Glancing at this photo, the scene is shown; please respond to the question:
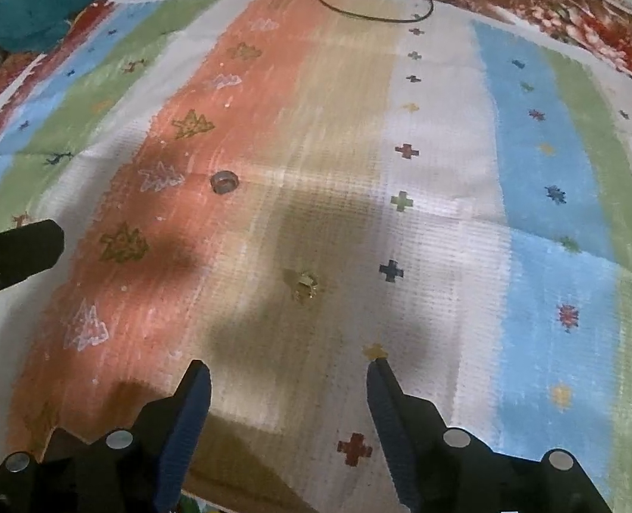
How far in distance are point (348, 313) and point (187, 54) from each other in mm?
359

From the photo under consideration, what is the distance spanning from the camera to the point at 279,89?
33.1 centimetres

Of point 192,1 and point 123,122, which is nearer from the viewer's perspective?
point 123,122

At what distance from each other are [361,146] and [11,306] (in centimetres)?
31.8

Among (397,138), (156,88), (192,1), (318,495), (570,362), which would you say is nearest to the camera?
(318,495)

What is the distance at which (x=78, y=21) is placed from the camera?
45.2cm

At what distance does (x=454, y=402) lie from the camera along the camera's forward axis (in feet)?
0.639

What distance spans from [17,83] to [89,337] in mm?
517

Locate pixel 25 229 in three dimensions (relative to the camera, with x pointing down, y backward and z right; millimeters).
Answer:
(-11, -96, -98)

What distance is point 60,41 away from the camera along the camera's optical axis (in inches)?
17.11

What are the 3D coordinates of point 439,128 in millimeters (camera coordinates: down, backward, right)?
(-117, -305, 112)

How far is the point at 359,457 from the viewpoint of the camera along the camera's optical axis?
18.3 centimetres

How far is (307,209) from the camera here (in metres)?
0.263

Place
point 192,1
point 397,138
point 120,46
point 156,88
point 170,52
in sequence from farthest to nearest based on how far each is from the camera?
1. point 192,1
2. point 120,46
3. point 170,52
4. point 156,88
5. point 397,138

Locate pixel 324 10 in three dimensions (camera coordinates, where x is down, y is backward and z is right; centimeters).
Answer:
(-33.7, -41.9, 1.6)

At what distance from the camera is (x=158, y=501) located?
6.0 cm

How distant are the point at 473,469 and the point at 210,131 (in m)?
0.313

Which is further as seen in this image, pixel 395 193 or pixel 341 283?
pixel 395 193

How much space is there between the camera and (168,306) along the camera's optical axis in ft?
0.735

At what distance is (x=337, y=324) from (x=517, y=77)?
0.380 meters

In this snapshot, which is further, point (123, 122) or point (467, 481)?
point (123, 122)

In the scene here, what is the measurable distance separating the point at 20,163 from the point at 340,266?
367mm

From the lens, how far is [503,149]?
0.296 meters
